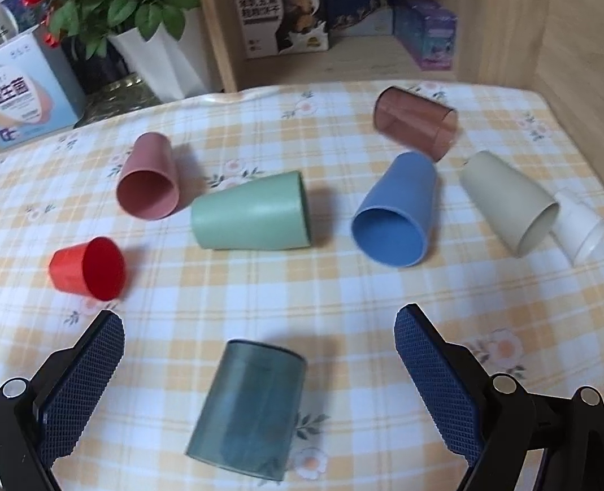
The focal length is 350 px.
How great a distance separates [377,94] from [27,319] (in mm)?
569

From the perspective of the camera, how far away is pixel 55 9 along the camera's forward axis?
288 mm

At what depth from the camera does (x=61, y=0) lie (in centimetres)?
28.3

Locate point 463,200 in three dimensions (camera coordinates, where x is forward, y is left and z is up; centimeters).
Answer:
(36.3, -18.4, 4.7)

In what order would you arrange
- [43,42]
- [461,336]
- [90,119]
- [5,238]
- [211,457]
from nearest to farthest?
[211,457], [461,336], [5,238], [43,42], [90,119]

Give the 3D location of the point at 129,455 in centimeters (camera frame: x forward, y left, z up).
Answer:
(22.9, 13.7, -18.2)

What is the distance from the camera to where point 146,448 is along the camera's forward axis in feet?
0.77

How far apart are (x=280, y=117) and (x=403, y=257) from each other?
0.28 meters

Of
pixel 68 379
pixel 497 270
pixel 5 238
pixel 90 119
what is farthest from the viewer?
pixel 90 119

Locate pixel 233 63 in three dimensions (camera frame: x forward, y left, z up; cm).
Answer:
(47.4, 9.9, 27.7)

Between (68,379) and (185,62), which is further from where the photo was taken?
(185,62)

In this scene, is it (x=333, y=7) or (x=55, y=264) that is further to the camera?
(x=333, y=7)

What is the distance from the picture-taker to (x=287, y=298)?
0.31m

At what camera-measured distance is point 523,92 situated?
18.79 inches

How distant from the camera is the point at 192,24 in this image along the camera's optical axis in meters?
0.42

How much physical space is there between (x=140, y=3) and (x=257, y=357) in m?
0.43

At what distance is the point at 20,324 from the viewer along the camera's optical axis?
300mm

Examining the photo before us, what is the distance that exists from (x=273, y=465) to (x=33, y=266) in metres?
0.37

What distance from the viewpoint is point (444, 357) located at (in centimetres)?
8.5

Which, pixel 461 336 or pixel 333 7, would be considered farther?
pixel 333 7

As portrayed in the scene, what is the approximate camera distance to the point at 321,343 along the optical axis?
28.6 cm

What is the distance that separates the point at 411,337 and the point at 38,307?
1.305 ft

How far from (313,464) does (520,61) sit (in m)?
0.64
